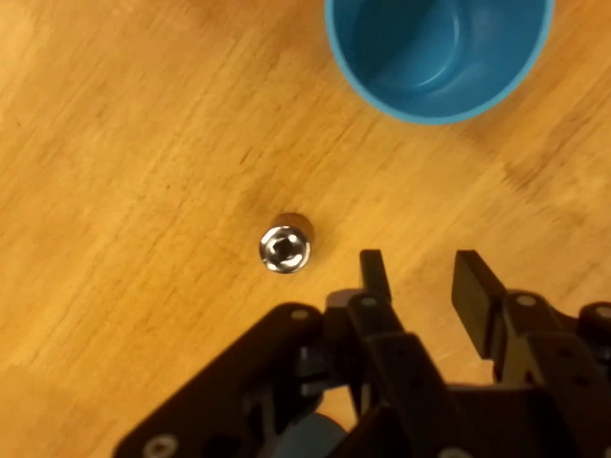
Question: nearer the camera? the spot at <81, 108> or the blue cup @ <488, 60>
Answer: The blue cup @ <488, 60>

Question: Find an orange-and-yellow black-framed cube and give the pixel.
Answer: Can't see any orange-and-yellow black-framed cube

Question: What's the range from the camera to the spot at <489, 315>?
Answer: 13.6 cm

